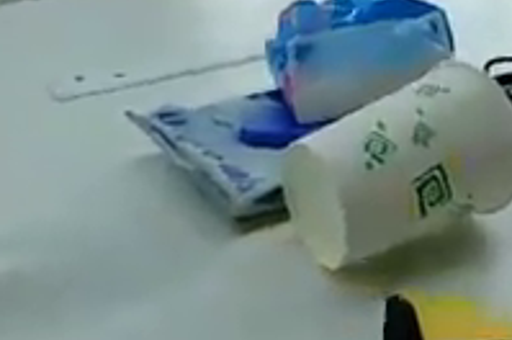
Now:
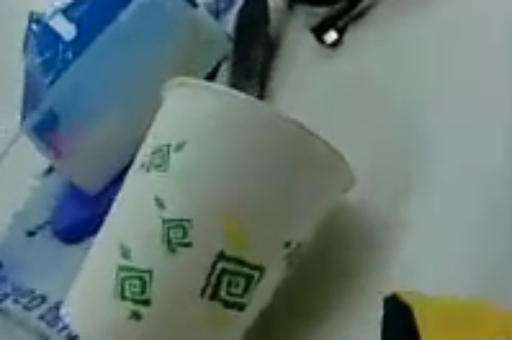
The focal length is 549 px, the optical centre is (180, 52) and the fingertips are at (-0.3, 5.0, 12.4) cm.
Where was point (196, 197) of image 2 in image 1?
[443, 124]
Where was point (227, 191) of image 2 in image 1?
[460, 136]
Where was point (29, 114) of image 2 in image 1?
[292, 36]
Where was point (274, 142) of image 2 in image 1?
[503, 129]
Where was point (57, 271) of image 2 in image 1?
[234, 152]
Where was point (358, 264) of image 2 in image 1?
[466, 262]
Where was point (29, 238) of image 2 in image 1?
[214, 124]
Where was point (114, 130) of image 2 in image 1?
[342, 89]
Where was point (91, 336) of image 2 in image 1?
[305, 172]
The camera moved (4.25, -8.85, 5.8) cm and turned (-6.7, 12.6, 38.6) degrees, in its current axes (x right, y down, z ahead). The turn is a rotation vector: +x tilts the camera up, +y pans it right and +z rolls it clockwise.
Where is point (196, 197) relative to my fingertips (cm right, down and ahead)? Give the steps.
Match in image 1: (443, 124)
Lens distortion: large, but it has little effect on this depth
With the camera's turn undone = (443, 124) rotated by (6.7, -12.6, -38.6) degrees = (284, -69)
Disparity in y = -69 - 197 = -266 px
Pixels from centre = -69 - 52 = -121 px
Depth = (focal length · move down - pixels from centre · move ahead) / disparity = (549 · (-8.85) - (-121) · 5.8) / (-266) = (-4858.65 - (-701.8)) / (-266) = -4156.85 / (-266) = 15.6 cm
Right of the camera = (x - centre x) · depth / focal length = (196 - 180) · 15.6 / 549 = 0.5 cm
Down from the camera = (y - centre y) · depth / focal length = (197 - 52) · 15.6 / 549 = 4.1 cm
Offset = (right, down, depth) - fingertips = (0.5, 4.1, 15.6) - (-0.3, 5.0, 12.4) = (0.8, -0.9, 3.2) cm
Between the fingers? no
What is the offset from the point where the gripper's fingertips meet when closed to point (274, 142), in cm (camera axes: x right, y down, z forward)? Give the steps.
Match in image 1: (503, 129)
Lens distortion: too large to triangulate
Depth ≈ 14.9 cm
Right of the camera = (x - centre x) · depth / focal length = (274 - 180) · 14.9 / 549 = 2.6 cm
Down from the camera = (y - centre y) · depth / focal length = (142 - 52) · 14.9 / 549 = 2.4 cm
Offset = (right, down, depth) - fingertips = (2.6, 2.4, 14.9) - (-0.3, 5.0, 12.4) = (2.9, -2.6, 2.5) cm
Between the fingers? no
